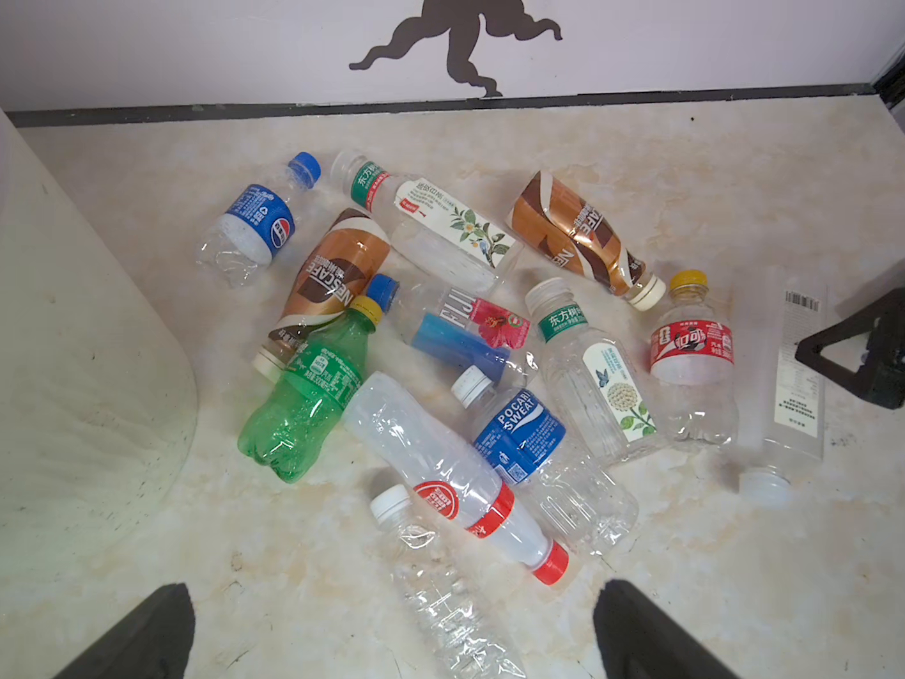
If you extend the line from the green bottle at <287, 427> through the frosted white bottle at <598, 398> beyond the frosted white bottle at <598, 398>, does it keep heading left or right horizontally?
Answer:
right
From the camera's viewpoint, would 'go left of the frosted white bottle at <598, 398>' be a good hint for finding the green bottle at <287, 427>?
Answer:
yes
